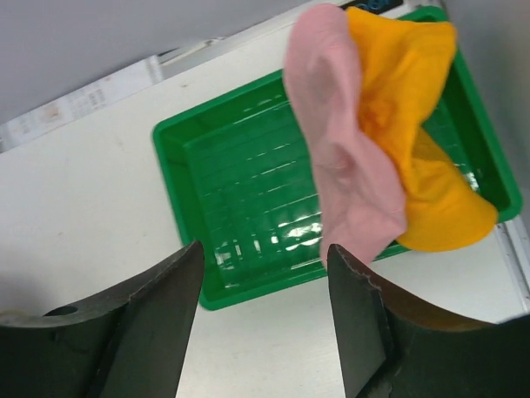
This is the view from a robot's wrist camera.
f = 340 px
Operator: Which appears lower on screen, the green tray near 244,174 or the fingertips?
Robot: The fingertips.
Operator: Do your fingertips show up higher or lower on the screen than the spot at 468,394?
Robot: Higher.
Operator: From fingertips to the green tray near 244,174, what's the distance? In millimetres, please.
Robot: About 335 millimetres.
